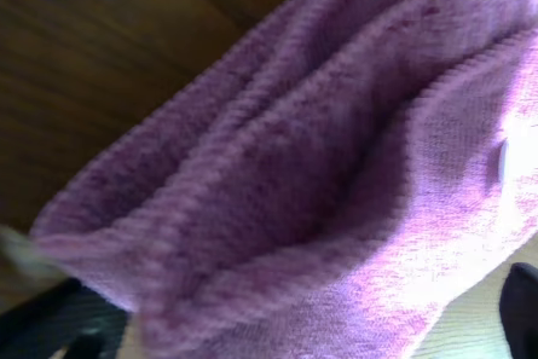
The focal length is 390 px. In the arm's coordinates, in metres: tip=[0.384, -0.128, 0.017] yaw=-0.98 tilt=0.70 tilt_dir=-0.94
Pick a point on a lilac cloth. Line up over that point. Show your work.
Lilac cloth: at (285, 220)
Spot straight below the gripper: (242, 223)
Offset right in the picture ≈ -0.008 m (measured in the arm's xy plane; from this camera angle, the point appears right of the landing spot)
Offset up in the picture ≈ 0.022 m
Picture right, in the arm's axes = (cos(yaw), sin(yaw)) = (cos(-0.98), sin(-0.98)) = (0.557, -0.830)
Picture up, in the arm's axes = (-sin(yaw), cos(yaw)) = (0.830, 0.557)
Move = offset right × picture right + offset up × picture up = -0.008 × (0.557, -0.830) + 0.022 × (0.830, 0.557) = (0.014, 0.019) m
New position = tip + move = (0.384, -0.128) + (0.014, 0.019) = (0.398, -0.109) m
Distance to move = √(0.014² + 0.019²) = 0.024 m
Lined up to begin with (within 0.02 m)? 0.024 ≥ 0.02, so no
